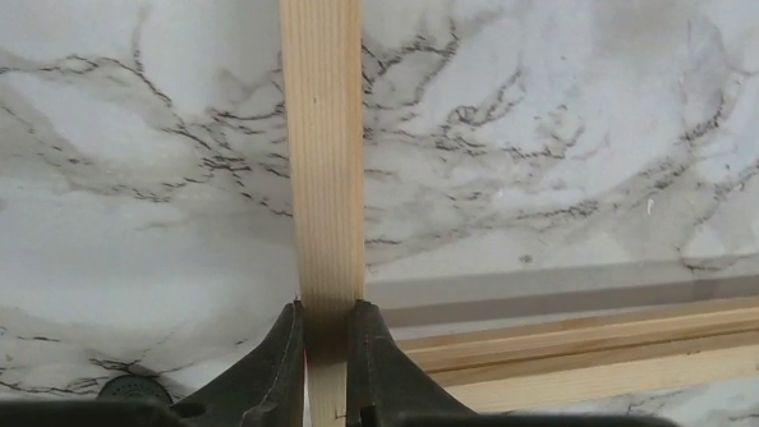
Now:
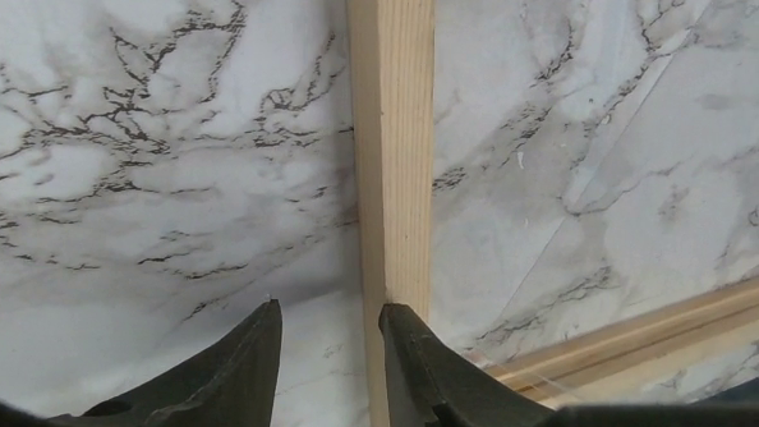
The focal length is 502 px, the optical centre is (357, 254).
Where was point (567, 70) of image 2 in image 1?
[711, 136]
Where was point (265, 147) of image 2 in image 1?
[443, 150]
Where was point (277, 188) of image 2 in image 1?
[443, 185]
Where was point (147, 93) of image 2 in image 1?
[370, 91]
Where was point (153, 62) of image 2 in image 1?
[382, 68]
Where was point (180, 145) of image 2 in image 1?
[381, 134]
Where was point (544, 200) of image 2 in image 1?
[663, 247]
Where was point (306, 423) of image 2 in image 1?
hidden
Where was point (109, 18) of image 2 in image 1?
[362, 32]
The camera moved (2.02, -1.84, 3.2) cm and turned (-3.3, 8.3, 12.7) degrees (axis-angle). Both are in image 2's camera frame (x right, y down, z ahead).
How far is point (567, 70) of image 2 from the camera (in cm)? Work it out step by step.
Match in image 1: (711, 136)
Lens distortion: small
With the camera's turn undone = (711, 136) rotated by (3.3, -8.3, -12.7) degrees = (583, 53)
Shift in y = 53 - 70 = -17 px
Pixels from centre = 53 - 254 = -201 px
Depth = (focal length · move down - pixels from centre · move ahead) / shift = (502 · (-1.84) - (-201) · 3.2) / (-17) = (-923.68 - (-643.2)) / (-17) = -280.48 / (-17) = 16.5 cm
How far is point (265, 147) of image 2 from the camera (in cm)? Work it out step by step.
Match in image 1: (443, 150)
Lens distortion: small
With the camera's turn undone = (443, 150) rotated by (3.3, -8.3, -12.7) degrees = (343, 112)
Shift in x = 343 - 265 = 78 px
Pixels from centre = 343 - 357 = -14 px
Depth = (focal length · move right - pixels from centre · move ahead) / shift = (502 · 2.02 - (-14) · 3.2) / 78 = (1014.04 - (-44.8)) / 78 = 1058.84 / 78 = 13.6 cm
